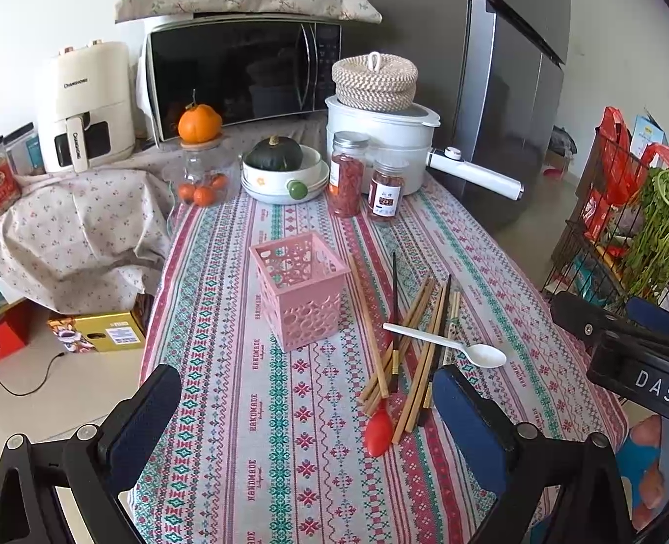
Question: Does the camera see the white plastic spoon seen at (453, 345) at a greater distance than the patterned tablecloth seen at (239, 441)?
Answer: yep

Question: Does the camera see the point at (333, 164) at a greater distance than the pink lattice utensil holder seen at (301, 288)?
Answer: yep

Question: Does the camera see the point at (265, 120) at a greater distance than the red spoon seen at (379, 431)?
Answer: yep

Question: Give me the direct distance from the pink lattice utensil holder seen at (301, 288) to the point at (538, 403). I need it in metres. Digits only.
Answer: 0.308

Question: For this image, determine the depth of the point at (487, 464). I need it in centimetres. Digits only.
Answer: 6.6

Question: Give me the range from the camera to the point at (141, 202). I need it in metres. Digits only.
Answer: 0.535

